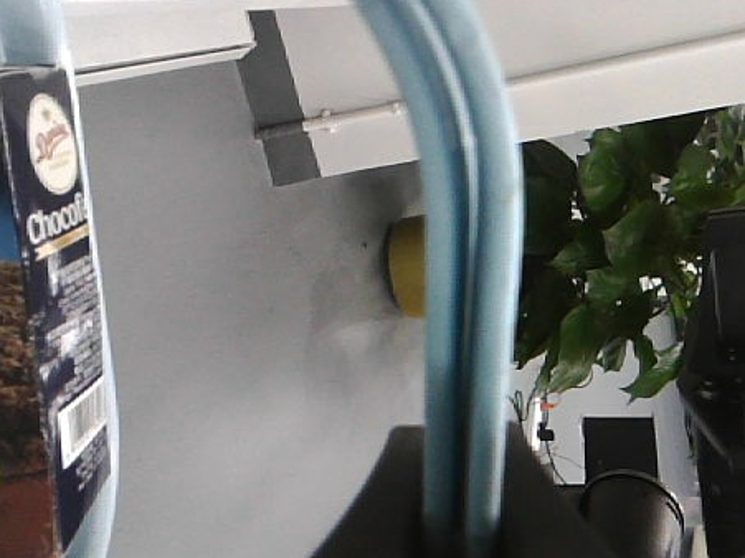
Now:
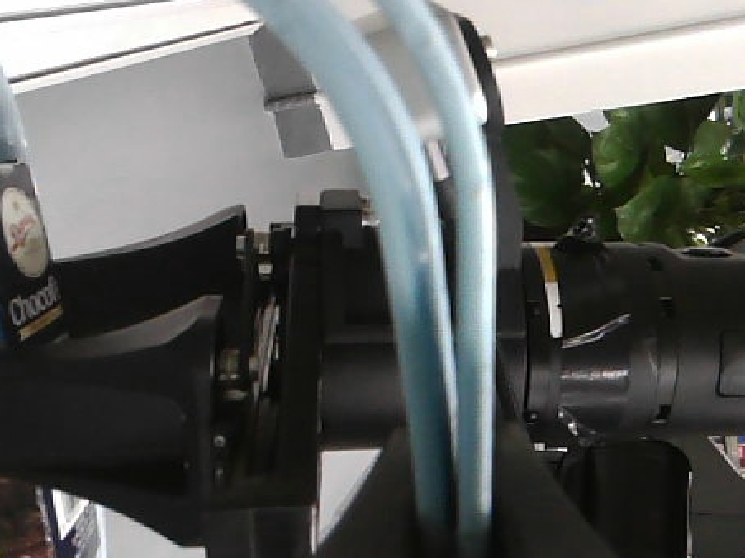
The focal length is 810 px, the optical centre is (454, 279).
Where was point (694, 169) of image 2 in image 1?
[679, 191]
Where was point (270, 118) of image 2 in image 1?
[259, 146]
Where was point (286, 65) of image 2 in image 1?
[276, 91]
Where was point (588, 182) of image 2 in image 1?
[575, 210]
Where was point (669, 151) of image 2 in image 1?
[655, 177]
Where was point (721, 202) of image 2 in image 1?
[707, 228]
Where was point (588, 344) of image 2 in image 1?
moved
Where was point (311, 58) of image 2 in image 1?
moved
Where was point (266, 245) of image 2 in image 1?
moved
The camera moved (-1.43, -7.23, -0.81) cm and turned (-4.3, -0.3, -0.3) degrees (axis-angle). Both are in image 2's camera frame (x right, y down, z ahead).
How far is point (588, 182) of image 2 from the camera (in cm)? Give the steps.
Same point in image 1: (575, 210)
Lens distortion: small
With the camera's turn undone = (575, 210) rotated by (4.3, 0.3, 0.3) degrees = (581, 149)
Shift in y = 149 - 182 = -33 px
Pixels from centre = 149 - 279 = -130 px
Depth = (focal length * move down - pixels from centre * move ahead) / shift = (810 * (-7.23) - (-130) * (-0.81)) / (-33) = (-5856.3 - 105.3) / (-33) = -5961.6 / (-33) = 180.7 cm
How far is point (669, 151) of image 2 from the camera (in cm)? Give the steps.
Same point in image 1: (655, 177)
Lens distortion: small
With the camera's turn undone = (655, 177) rotated by (4.3, 0.3, 0.3) degrees = (663, 115)
Shift in y = 115 - 151 = -36 px
Pixels from centre = 115 - 279 = -164 px
Depth = (focal length * move down - pixels from centre * move ahead) / shift = (810 * (-7.23) - (-164) * (-0.81)) / (-36) = (-5856.3 - 132.84) / (-36) = -5989.14 / (-36) = 166.4 cm
